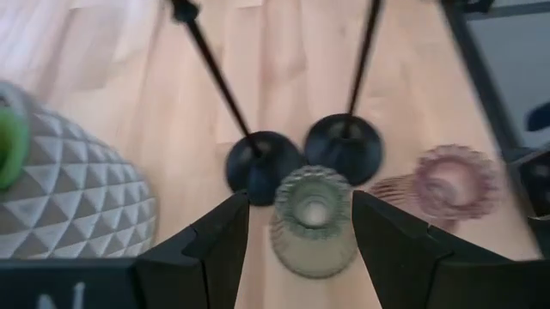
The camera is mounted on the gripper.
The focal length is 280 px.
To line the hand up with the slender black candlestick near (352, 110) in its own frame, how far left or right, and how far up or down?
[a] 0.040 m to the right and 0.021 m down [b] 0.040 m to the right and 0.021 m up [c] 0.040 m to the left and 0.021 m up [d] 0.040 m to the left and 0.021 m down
[b] 0.040 m to the right and 0.021 m up

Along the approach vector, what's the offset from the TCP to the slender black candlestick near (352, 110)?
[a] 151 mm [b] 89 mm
[b] 89 mm

